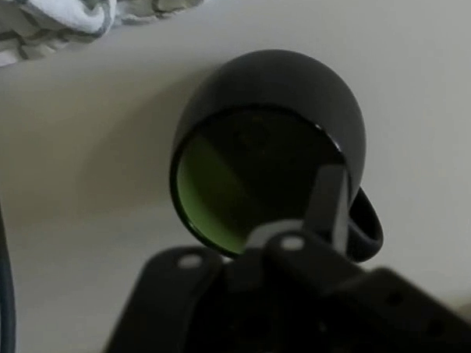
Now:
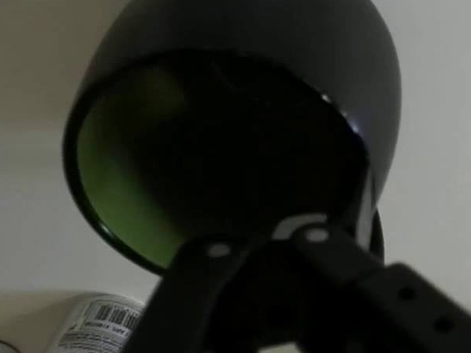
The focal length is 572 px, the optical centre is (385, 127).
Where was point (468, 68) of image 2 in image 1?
[415, 103]
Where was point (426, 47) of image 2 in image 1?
[383, 95]
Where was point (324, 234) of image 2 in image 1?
on the gripper
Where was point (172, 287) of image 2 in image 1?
on the gripper
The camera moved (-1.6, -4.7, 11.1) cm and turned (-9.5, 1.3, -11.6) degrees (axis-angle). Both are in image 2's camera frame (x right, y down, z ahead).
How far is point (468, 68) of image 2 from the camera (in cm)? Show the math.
Match in image 1: (415, 103)
Lens distortion: small
With the camera's turn undone = (415, 103) rotated by (9.5, -1.3, 11.6) degrees = (417, 13)
Shift in y = 13 - 68 = -55 px
Pixels from centre = 13 - 127 = -114 px
Depth = (focal length · move down - pixels from centre · move ahead) / shift = (572 · (-4.7) - (-114) · 11.1) / (-55) = (-2688.4 - (-1265.4)) / (-55) = -1423 / (-55) = 25.9 cm
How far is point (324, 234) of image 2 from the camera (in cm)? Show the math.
Match in image 1: it moves with the camera, so can't triangulate
Depth by eye ≈ 11.8 cm
